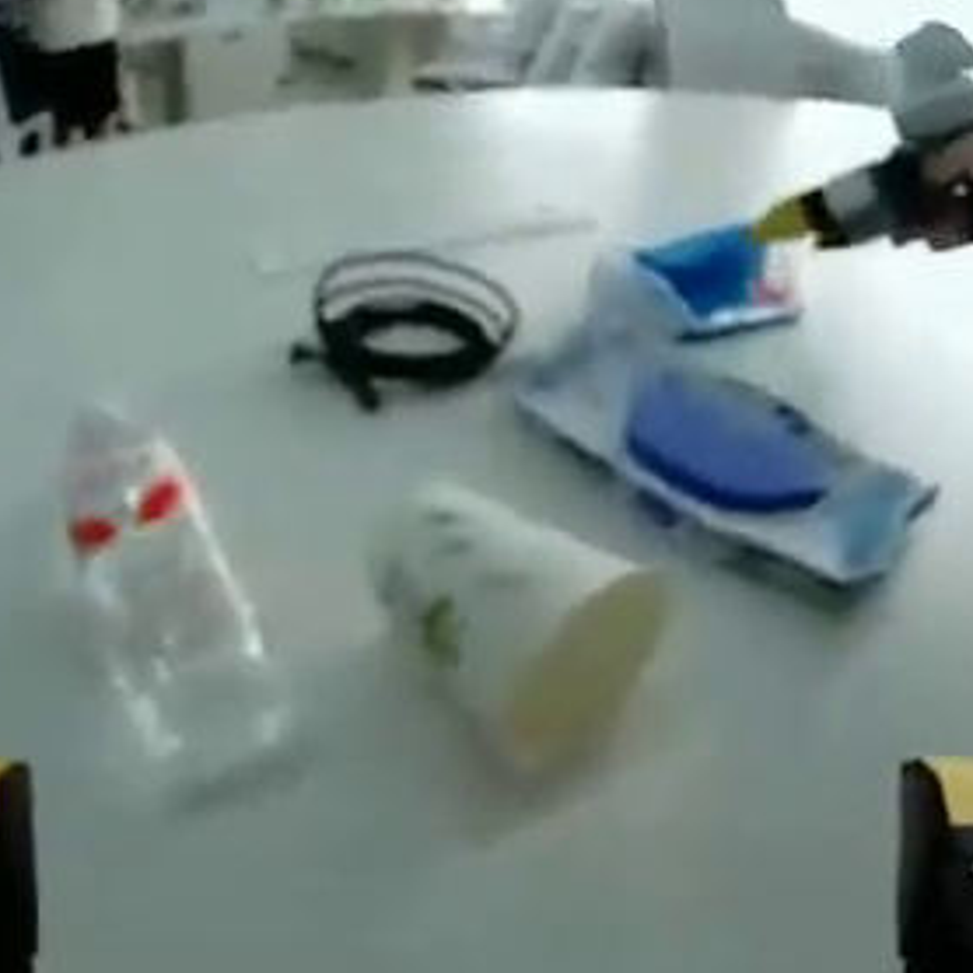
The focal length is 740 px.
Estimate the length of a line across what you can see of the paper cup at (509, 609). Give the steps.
True size ≈ 6.0 cm
Edges: (464, 717), (545, 527)
Size in the image = √((545 - 464)² + (717 - 527)²) = 207 px
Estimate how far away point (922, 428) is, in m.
0.382
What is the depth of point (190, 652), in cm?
19.9
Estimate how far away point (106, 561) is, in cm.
21.6
